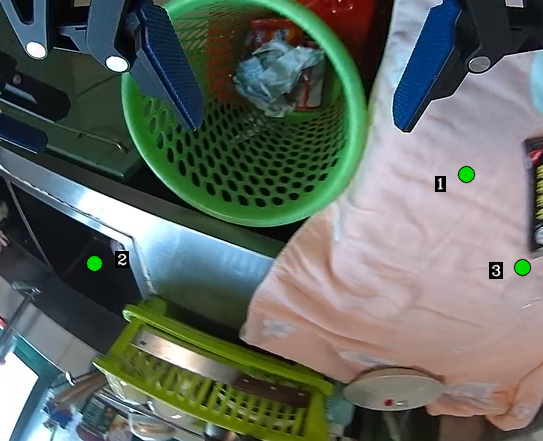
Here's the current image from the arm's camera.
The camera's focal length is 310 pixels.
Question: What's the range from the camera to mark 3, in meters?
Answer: 0.243

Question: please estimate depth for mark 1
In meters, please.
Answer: 0.209

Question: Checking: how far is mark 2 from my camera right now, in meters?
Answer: 0.826

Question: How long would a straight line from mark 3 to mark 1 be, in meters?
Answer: 0.143

